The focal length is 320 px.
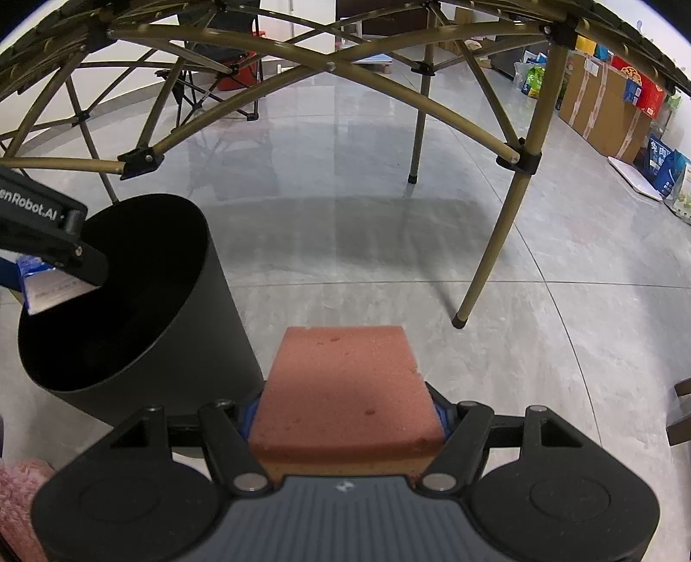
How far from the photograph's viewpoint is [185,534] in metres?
0.038

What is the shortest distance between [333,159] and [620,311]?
83.6cm

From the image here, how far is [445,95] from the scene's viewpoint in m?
1.274

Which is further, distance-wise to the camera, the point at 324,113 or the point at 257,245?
the point at 324,113

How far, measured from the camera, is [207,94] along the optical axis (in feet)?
2.818

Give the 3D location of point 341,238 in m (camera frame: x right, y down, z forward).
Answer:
(-0.010, -0.147, 0.626)

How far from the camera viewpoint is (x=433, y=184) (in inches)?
29.67

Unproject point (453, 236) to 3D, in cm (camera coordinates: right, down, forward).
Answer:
(22.6, -16.2, 64.4)

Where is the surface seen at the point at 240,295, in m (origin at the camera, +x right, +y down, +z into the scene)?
(-0.185, -0.029, 0.539)

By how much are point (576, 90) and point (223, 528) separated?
2.220m

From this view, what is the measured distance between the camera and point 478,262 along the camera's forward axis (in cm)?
60.4

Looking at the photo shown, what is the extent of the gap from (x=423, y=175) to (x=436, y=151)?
0.177 m

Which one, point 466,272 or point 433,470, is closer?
point 433,470

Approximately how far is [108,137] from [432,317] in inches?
65.41

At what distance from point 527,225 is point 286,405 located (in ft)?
2.594

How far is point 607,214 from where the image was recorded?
783 millimetres

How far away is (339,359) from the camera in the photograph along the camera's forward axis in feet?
0.439

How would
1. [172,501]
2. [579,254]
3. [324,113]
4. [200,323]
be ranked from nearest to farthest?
[172,501]
[200,323]
[579,254]
[324,113]

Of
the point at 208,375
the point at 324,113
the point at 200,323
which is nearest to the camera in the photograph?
the point at 200,323

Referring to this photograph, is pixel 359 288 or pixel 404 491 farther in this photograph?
pixel 359 288

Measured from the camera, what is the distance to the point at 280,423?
0.097 meters

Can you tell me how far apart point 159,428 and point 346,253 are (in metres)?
0.551

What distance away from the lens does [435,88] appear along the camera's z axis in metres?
1.347
